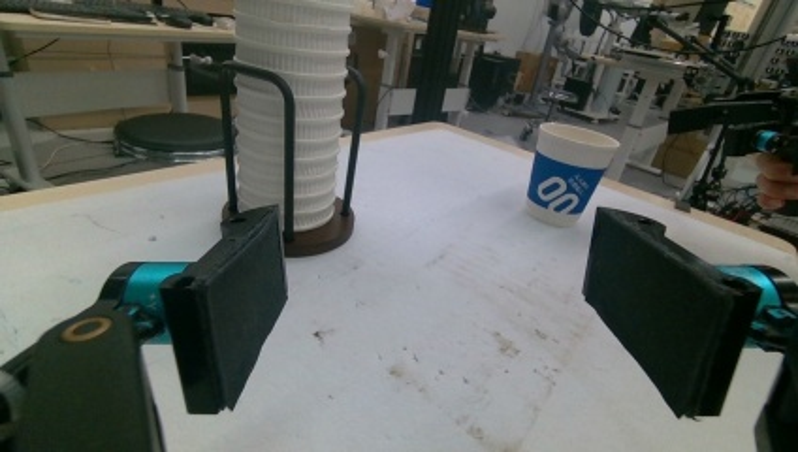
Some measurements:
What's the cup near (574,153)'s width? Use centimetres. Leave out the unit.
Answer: 6.4
